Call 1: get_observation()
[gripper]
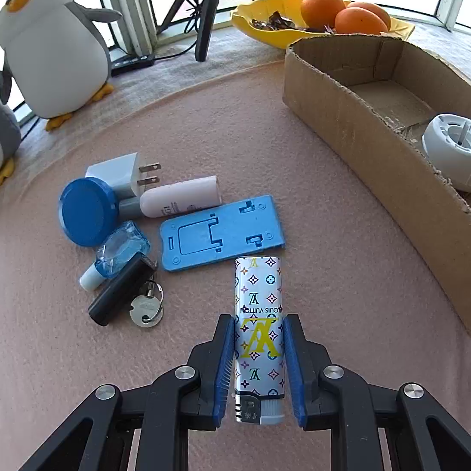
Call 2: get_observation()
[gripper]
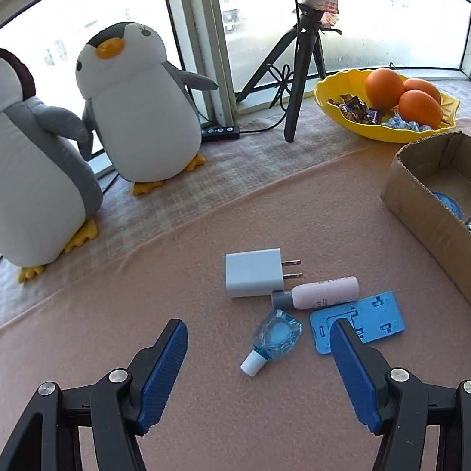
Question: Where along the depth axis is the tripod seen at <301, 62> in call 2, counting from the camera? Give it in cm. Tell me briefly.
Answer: Depth: 27.6 centimetres.

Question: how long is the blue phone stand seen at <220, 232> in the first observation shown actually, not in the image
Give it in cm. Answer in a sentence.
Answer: I'd put the blue phone stand seen at <220, 232> in the first observation shown at 7.7 centimetres.

